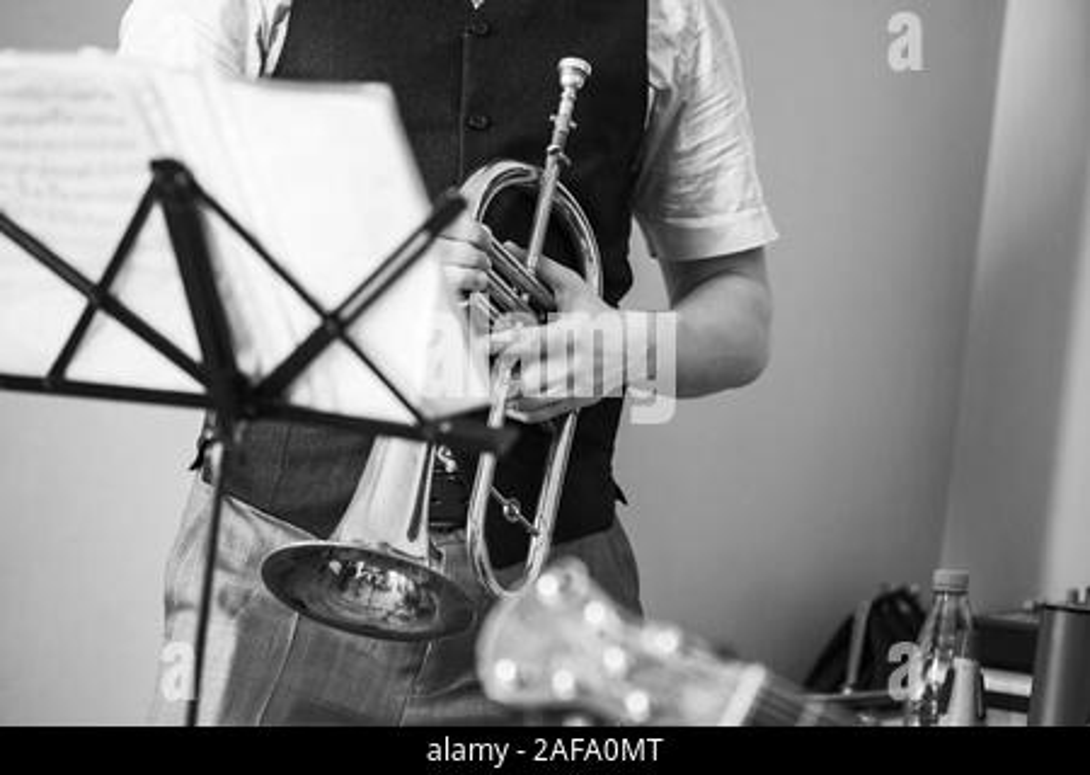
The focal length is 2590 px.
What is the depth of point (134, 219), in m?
1.543
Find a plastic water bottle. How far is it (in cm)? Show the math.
Location: (943, 655)
Edges: (928, 725), (957, 572)
Size in the image = √((957 - 928)² + (725 - 572)²) = 156 px
True size ≈ 17.3 cm
Distance = focal length × true size / size in the image = 2590 × 17.3 / 156 = 287.2 cm
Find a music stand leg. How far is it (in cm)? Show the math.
Location: (209, 558)
Edges: (192, 725), (224, 425)
Size in the image = √((224 - 192)² + (725 - 425)²) = 302 px
True size ≈ 18.6 cm
Distance = focal length × true size / size in the image = 2590 × 18.6 / 302 = 159.5 cm
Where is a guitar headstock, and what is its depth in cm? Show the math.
Location: (606, 659)
Edges: (483, 628), (754, 701)
Size in the image = √((754 - 483)² + (701 - 628)²) = 281 px
True size ≈ 17.3 cm
Distance = focal length × true size / size in the image = 2590 × 17.3 / 281 = 159.5 cm
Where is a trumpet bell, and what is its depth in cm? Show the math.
Location: (366, 592)
Edges: (262, 565), (473, 616)
Size in the image = √((473 - 262)² + (616 - 565)²) = 217 px
True size ≈ 15.8 cm
Distance = focal length × true size / size in the image = 2590 × 15.8 / 217 = 188.6 cm
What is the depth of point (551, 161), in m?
2.047
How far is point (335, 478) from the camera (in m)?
2.018
